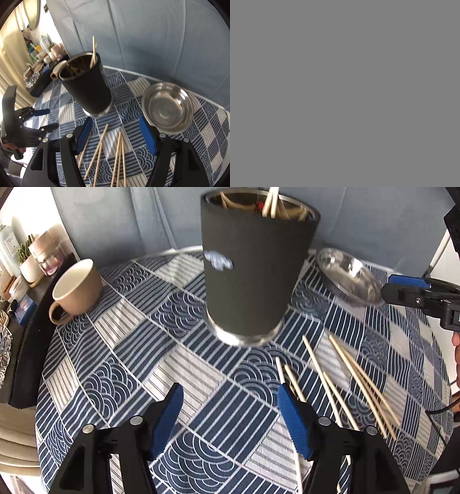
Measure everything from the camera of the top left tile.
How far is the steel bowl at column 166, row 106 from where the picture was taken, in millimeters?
247 mm.
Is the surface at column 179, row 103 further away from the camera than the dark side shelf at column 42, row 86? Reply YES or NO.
NO
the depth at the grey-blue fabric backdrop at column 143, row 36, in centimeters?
I'd estimate 20.1 cm.
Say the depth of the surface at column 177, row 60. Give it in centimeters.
19.8 cm, roughly.
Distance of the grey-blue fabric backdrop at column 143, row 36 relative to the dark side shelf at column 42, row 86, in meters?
Roughly 0.559 m.
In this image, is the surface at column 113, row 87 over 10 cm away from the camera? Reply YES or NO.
YES
